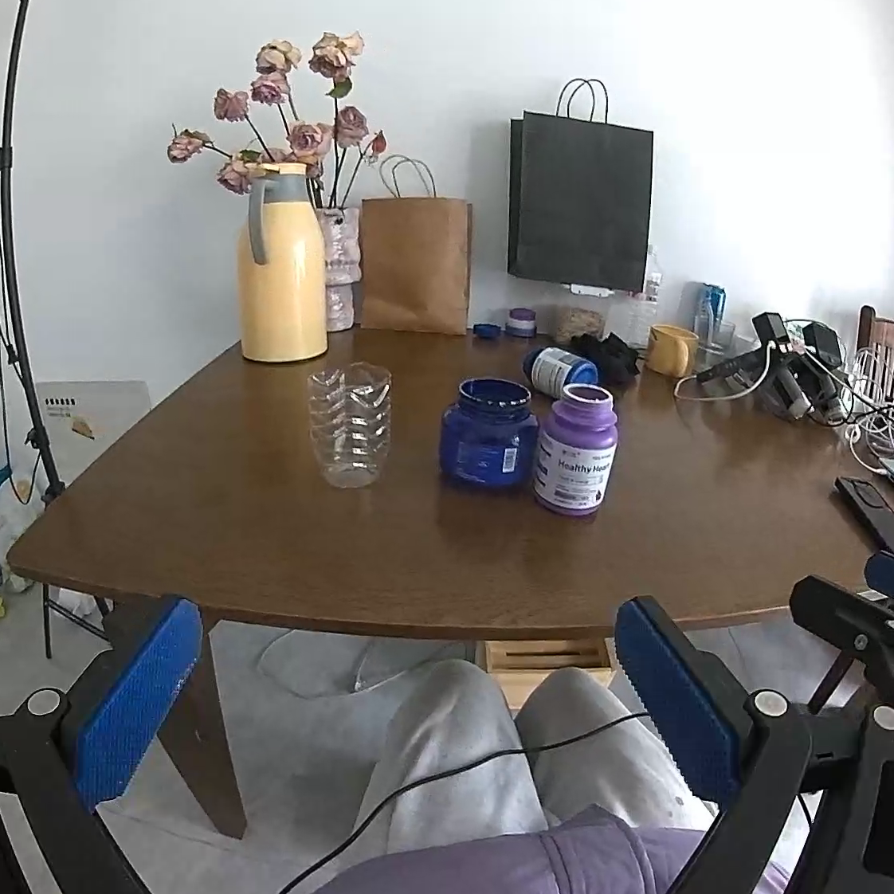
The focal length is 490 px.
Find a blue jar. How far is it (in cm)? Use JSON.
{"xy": [487, 429], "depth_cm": 39.2}
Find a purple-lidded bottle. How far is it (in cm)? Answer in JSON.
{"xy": [579, 433], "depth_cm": 36.4}
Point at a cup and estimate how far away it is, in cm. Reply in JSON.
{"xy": [672, 346], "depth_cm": 73.3}
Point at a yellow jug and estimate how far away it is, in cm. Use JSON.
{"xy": [279, 248], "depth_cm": 64.2}
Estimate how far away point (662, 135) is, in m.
0.746
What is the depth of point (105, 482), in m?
0.408
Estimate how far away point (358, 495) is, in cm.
41.2
